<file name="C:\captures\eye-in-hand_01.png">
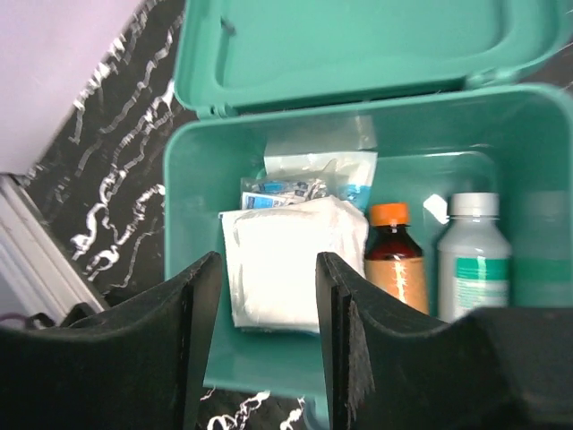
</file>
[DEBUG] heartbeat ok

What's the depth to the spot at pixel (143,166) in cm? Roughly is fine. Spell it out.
Thirty-seven centimetres.
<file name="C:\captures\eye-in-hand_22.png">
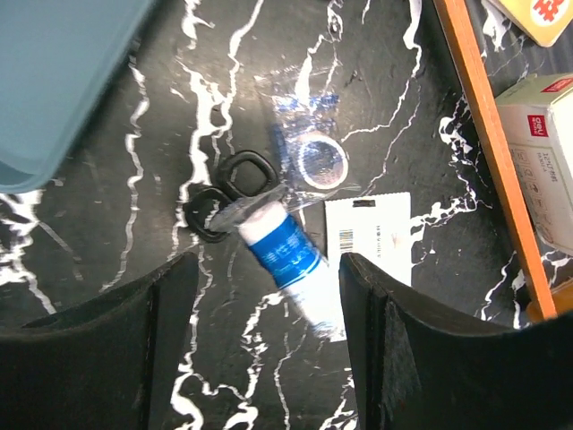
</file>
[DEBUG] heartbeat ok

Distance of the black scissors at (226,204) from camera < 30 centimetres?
Yes.
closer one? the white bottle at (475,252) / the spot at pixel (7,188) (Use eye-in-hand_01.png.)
The white bottle at (475,252).
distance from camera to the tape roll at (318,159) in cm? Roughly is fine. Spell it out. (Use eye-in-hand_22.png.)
Twenty centimetres.
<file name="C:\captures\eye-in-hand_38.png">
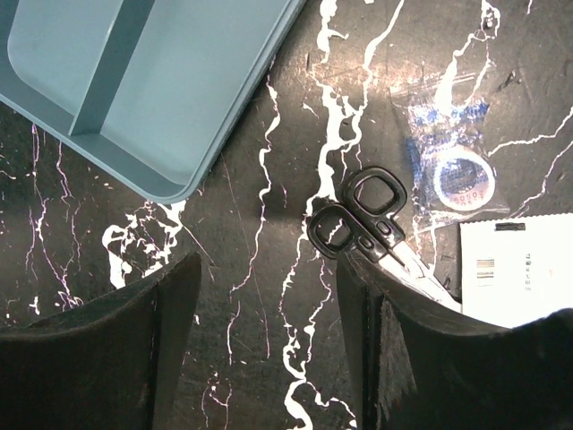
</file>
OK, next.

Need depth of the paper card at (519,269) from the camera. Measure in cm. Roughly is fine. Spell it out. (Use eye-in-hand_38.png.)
Twenty centimetres.
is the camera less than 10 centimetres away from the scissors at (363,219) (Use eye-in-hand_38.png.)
No.
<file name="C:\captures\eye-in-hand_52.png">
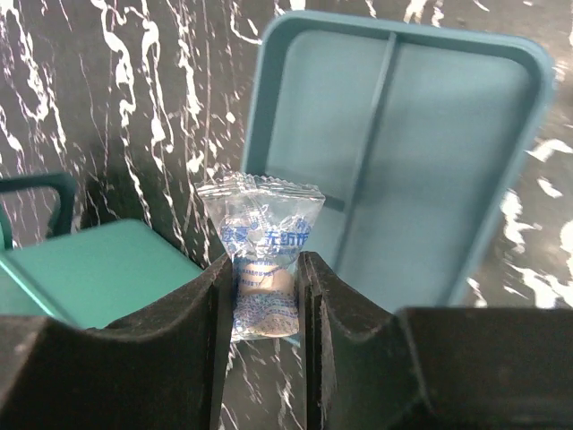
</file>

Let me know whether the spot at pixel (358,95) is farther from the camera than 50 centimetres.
No.
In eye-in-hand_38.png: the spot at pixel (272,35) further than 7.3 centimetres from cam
Yes.
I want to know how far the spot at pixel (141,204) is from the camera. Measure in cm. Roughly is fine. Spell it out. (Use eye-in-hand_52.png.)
Thirty-four centimetres.
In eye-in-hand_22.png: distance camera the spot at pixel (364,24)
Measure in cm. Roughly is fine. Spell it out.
Twenty centimetres.
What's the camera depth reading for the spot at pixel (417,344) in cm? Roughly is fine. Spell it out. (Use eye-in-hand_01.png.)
Five centimetres.
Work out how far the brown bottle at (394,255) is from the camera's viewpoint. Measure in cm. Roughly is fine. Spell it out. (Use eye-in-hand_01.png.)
Twenty-five centimetres.
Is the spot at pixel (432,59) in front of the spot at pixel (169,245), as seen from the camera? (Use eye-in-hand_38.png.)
Yes.
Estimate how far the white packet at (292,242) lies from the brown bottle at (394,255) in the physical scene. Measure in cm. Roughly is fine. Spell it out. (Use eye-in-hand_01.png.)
Seven centimetres.
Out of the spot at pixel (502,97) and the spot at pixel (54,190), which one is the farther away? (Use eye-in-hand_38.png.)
The spot at pixel (54,190).
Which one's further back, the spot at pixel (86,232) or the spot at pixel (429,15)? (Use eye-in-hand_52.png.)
The spot at pixel (86,232).
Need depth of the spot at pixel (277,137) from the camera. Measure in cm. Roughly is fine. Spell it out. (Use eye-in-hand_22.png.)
Twenty centimetres.
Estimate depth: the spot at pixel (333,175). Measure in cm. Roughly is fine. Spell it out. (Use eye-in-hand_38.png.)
Twenty centimetres.
